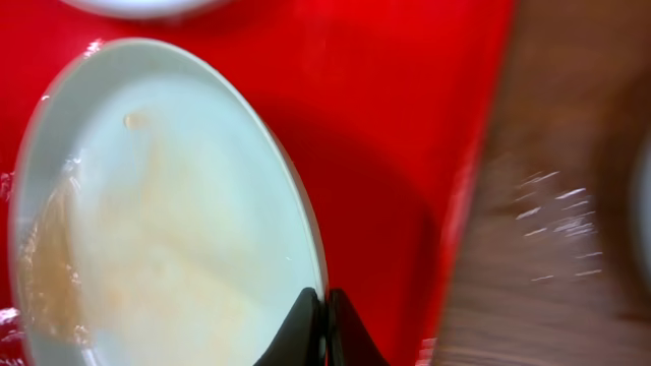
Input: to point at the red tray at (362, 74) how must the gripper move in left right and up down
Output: Right by 2.0 cm; up by 5.1 cm
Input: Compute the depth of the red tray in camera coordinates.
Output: 17.0 cm
